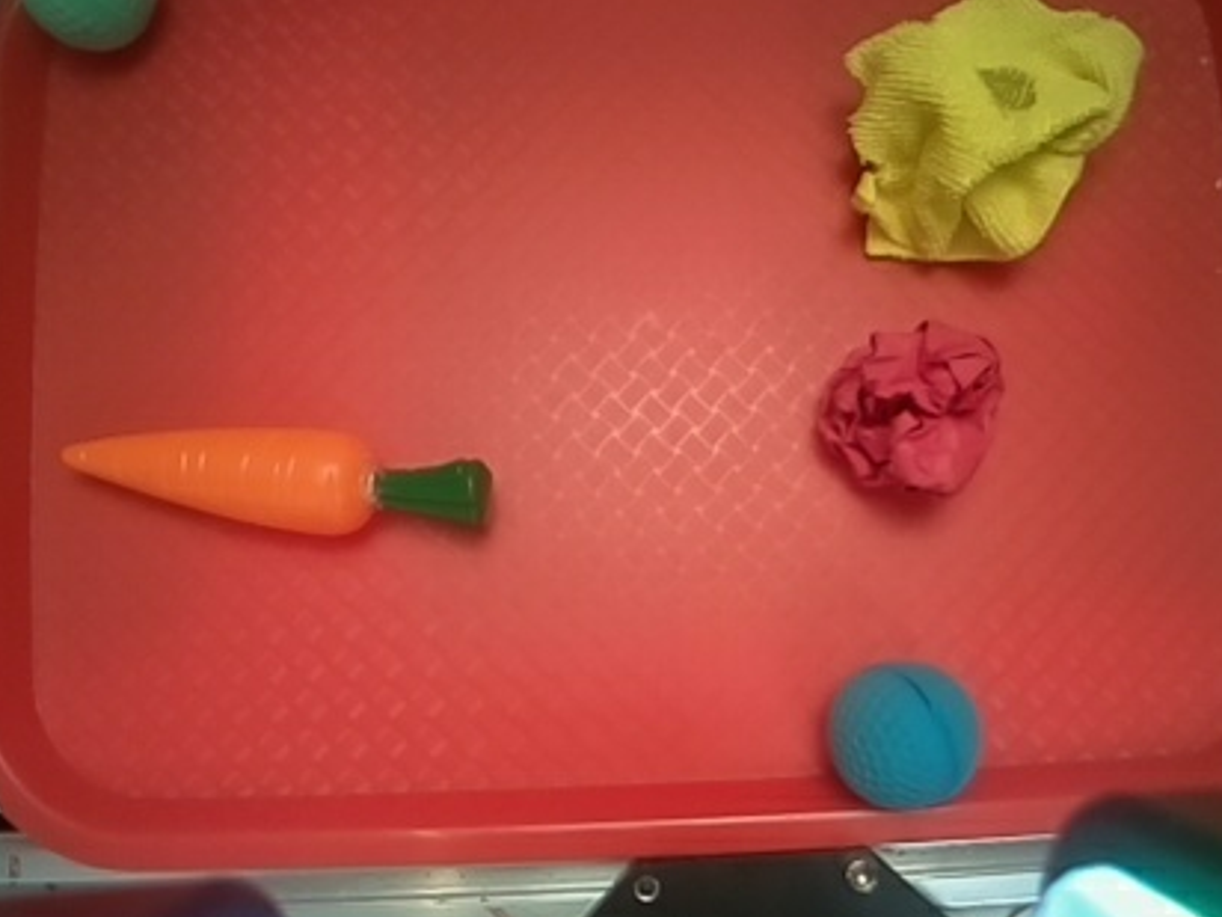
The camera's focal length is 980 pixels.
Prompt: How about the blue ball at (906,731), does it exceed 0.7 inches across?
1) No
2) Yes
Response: 2

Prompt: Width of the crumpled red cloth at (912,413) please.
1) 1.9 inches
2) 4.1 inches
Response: 1

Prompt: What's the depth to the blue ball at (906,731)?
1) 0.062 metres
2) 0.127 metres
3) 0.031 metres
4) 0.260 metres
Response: 4

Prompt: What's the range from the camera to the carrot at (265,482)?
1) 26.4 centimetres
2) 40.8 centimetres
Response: 1

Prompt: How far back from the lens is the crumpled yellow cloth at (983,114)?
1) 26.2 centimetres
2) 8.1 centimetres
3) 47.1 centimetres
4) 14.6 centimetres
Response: 1

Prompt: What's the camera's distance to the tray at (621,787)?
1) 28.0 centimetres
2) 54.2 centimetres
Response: 1

